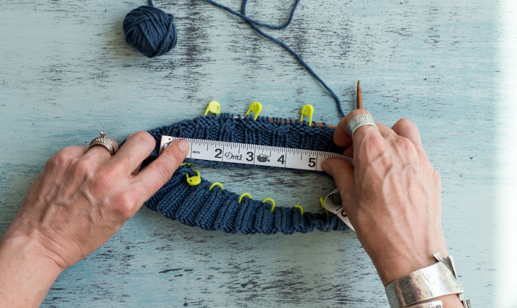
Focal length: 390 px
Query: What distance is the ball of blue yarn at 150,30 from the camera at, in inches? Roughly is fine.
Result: 12 inches.
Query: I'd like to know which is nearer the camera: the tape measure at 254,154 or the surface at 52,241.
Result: The surface at 52,241.
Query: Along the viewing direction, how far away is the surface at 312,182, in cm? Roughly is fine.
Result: 33 centimetres.
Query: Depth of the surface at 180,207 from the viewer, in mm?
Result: 310 millimetres.
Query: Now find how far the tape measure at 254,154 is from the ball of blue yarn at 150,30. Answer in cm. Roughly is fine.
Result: 13 centimetres.
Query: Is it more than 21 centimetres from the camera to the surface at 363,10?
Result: Yes.
